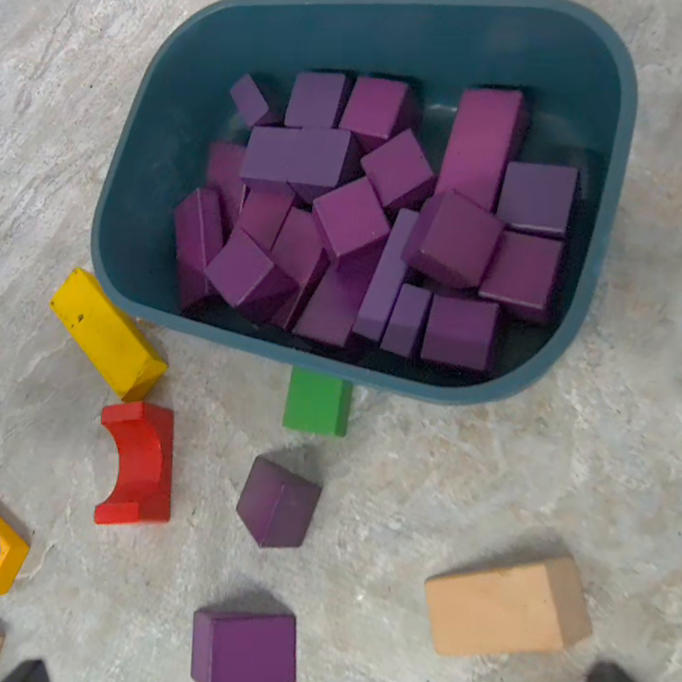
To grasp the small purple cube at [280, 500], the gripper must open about 1.4 inches.
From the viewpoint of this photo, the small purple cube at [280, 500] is 12.1 inches away.
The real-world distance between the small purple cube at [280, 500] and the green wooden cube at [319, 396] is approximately 2.0 inches.
